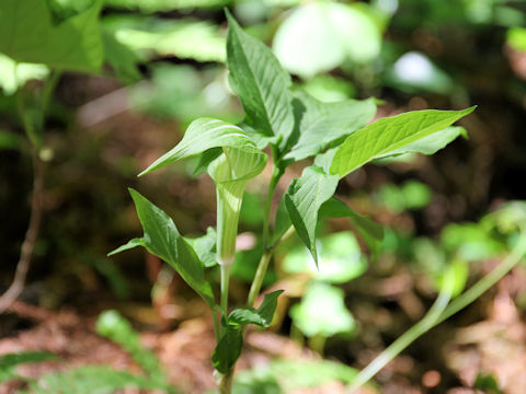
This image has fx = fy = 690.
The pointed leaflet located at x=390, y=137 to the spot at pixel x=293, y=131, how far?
Approximately 3.0 in.
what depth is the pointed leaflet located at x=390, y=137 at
Approximately 15.4 in.
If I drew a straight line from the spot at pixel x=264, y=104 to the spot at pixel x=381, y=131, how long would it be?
Approximately 3.5 in.
